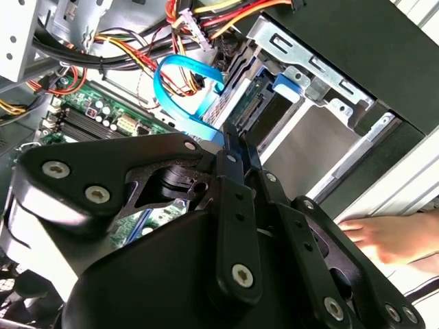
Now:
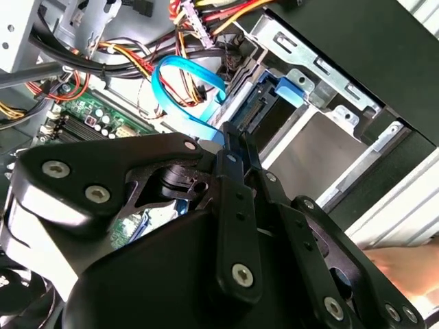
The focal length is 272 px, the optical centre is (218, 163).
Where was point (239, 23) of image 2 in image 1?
[236, 26]
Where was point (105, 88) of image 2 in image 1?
[103, 78]
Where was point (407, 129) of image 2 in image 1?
[398, 120]
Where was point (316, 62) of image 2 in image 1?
[311, 60]
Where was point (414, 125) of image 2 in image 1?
[404, 116]
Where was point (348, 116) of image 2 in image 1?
[342, 108]
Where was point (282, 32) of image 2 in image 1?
[278, 34]
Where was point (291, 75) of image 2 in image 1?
[288, 72]
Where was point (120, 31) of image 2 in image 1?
[114, 21]
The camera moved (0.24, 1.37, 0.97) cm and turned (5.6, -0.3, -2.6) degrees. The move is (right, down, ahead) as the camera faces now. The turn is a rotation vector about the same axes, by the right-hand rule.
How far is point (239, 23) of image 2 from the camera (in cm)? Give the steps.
Match in image 1: (236, 26)
Lens distortion: small
Without the rotation = (236, 26) rotated by (-5.6, 0.3, 2.6) degrees = (242, 59)
Parallax in y = 59 - 23 = 36 px
Pixels from centre = 59 - 163 = -104 px
Depth = (focal length · move down - pixels from centre · move ahead) / parallax = (272 · 1.37 - (-104) · 0.97) / 36 = (372.64 - (-100.88)) / 36 = 473.52 / 36 = 13.2 cm
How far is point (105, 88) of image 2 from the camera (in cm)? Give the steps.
Match in image 1: (103, 78)
Lens distortion: small
Without the rotation = (103, 78) rotated by (-5.6, 0.3, 2.6) degrees = (111, 102)
Parallax in y = 102 - 88 = 14 px
Pixels from centre = 102 - 163 = -61 px
Depth = (focal length · move down - pixels from centre · move ahead) / parallax = (272 · 1.37 - (-61) · 0.97) / 14 = (372.64 - (-59.17)) / 14 = 431.81 / 14 = 30.8 cm
